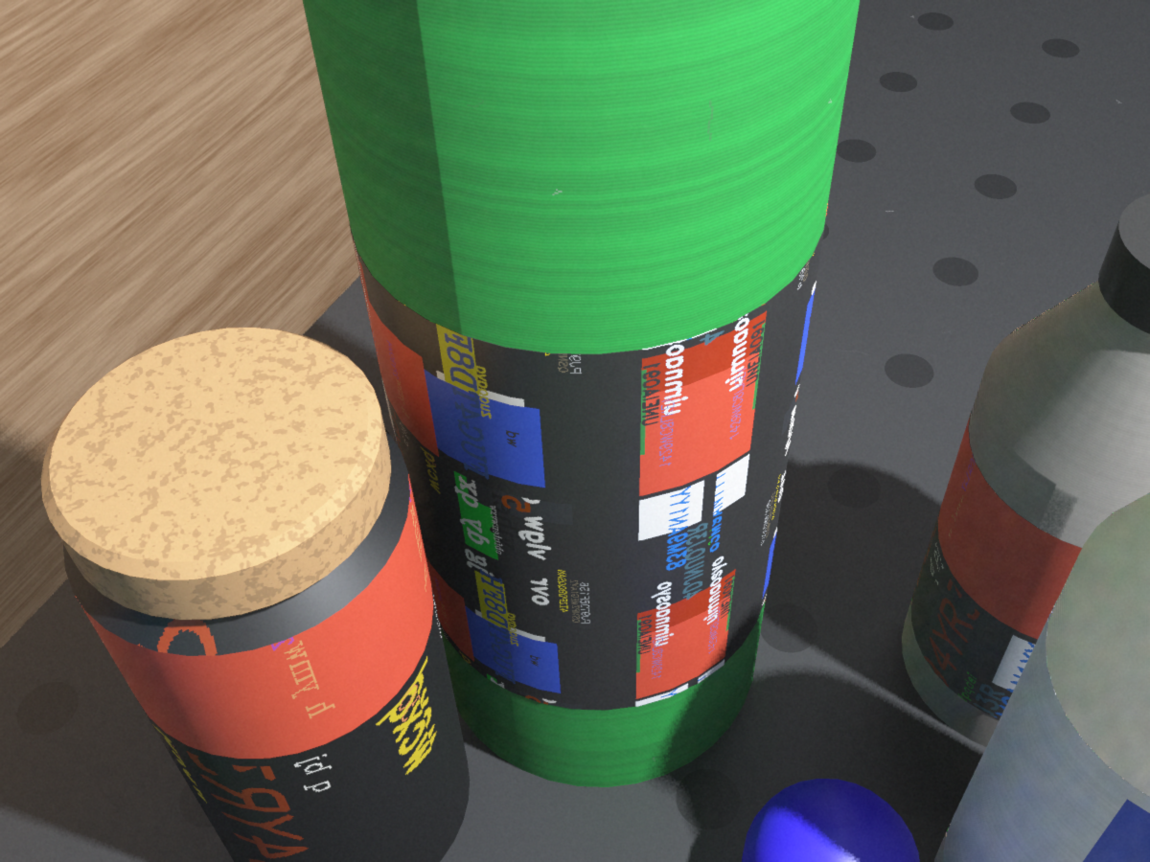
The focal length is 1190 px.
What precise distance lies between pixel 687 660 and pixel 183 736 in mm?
110

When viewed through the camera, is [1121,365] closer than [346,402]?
No

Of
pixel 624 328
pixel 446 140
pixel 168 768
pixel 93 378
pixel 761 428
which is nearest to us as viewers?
pixel 446 140

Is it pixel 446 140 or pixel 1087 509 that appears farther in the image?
pixel 1087 509

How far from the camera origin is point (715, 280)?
187mm

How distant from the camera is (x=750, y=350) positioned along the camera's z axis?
205 mm

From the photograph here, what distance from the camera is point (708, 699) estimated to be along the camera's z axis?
29.2 cm

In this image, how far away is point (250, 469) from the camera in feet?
0.64

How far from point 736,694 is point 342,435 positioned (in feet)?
0.49

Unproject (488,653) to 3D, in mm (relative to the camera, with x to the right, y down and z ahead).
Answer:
(-20, 51, 274)

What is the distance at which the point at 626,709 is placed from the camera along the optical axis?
0.912 ft

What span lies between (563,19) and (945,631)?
202mm

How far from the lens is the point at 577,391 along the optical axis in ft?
0.65

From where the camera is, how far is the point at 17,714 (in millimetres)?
326

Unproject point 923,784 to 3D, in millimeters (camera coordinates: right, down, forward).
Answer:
(89, 90, 305)

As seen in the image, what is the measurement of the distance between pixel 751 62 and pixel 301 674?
0.12 m

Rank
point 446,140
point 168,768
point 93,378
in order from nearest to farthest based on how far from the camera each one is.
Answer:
point 446,140 → point 168,768 → point 93,378

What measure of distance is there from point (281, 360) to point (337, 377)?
12 millimetres

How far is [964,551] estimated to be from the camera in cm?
27.7

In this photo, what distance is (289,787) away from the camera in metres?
0.23

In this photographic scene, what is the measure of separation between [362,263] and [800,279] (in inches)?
3.02

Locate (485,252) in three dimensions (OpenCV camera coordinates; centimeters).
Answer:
(-1.4, -2.7, 18.0)

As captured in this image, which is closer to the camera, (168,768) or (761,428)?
(761,428)
